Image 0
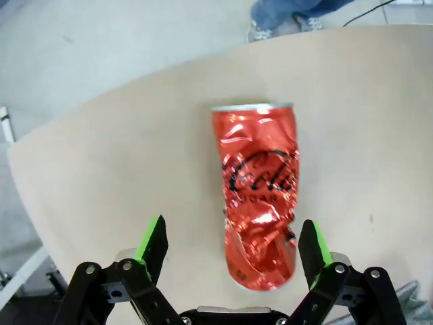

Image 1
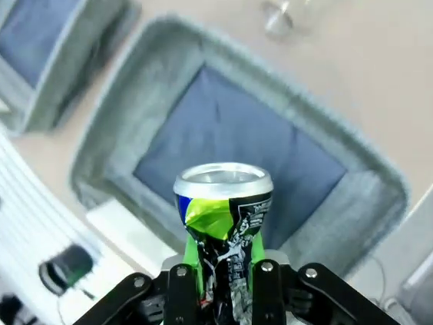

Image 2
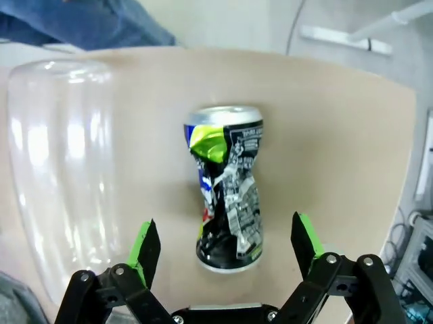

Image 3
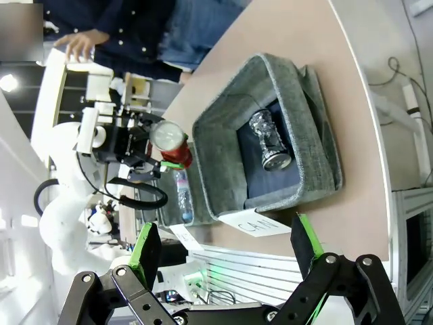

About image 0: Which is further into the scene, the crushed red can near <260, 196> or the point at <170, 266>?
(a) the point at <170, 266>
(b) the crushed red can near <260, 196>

a

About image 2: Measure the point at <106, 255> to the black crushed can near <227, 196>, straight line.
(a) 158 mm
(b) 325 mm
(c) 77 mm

a

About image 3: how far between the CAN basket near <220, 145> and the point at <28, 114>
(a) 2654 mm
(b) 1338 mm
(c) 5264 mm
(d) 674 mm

c

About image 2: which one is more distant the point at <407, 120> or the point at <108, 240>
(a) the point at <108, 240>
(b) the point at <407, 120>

a

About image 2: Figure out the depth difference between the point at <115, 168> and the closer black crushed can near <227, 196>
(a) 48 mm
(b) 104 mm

a

